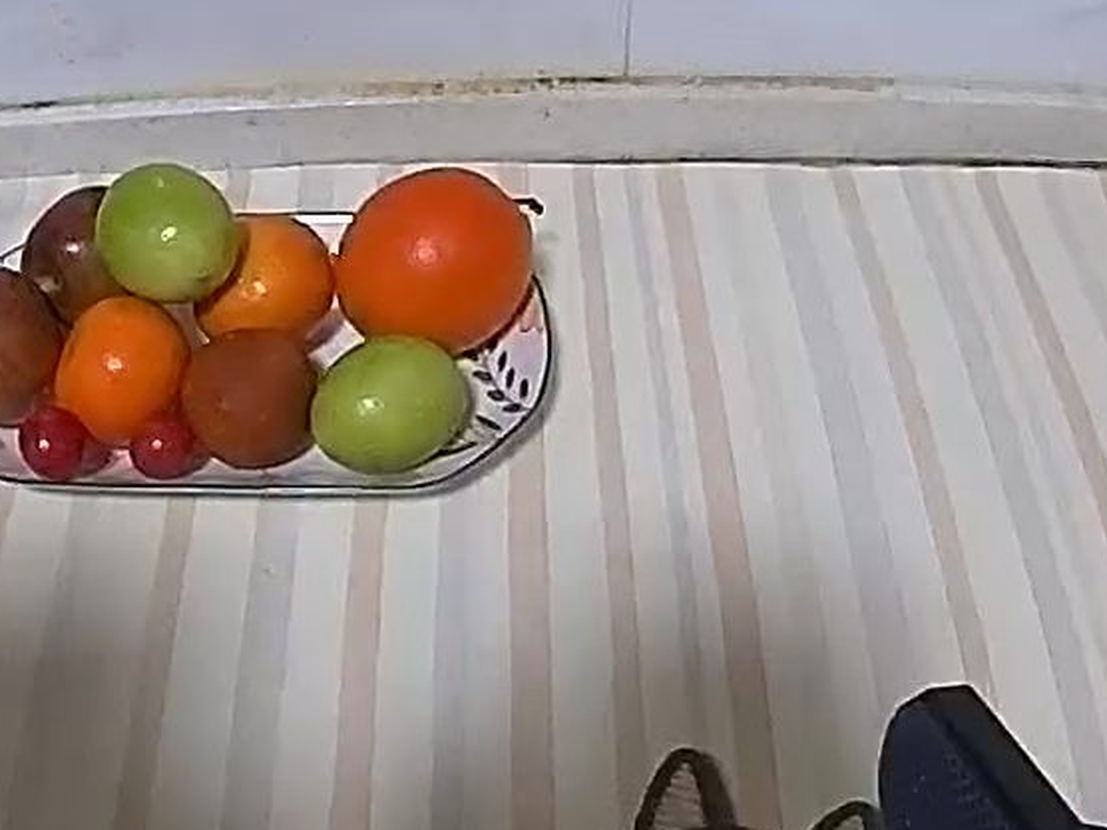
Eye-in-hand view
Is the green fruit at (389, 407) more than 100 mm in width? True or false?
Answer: False
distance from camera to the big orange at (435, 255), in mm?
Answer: I'd say 496 mm.
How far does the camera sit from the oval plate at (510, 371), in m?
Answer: The camera is 0.518 m from the oval plate at (510, 371).
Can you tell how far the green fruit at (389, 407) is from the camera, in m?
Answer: It's 0.469 m away.
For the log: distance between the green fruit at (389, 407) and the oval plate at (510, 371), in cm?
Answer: Just about 7.3 cm.
